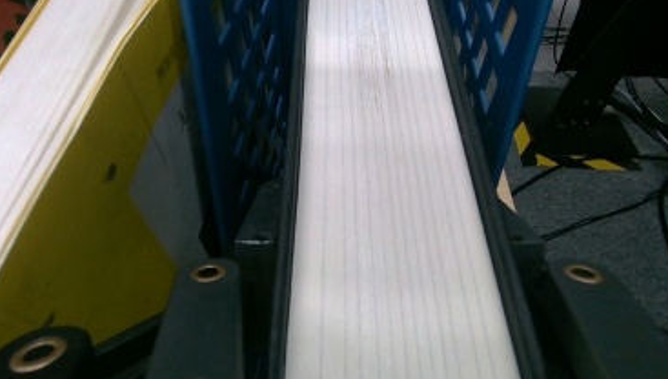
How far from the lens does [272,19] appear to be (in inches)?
6.51

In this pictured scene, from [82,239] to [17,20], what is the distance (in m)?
0.07

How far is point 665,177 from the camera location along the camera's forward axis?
3.631ft

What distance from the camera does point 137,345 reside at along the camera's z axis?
64mm

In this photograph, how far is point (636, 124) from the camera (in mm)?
1225

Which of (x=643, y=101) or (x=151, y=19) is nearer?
(x=151, y=19)

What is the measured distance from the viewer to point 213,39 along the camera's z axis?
0.347ft

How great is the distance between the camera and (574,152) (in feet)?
3.74

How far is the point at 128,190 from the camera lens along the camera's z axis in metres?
0.08

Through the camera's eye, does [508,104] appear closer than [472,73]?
Yes

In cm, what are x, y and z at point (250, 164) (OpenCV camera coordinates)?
(-3.0, -0.9, 14.4)

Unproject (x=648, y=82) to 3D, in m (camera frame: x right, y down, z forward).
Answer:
(1.093, -0.370, 1.346)

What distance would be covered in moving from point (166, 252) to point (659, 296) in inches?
45.38

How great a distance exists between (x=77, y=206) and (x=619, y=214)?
1259mm

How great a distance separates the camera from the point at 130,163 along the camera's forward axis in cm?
8.1

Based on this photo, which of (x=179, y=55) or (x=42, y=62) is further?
(x=179, y=55)

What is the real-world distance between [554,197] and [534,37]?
44.22 inches
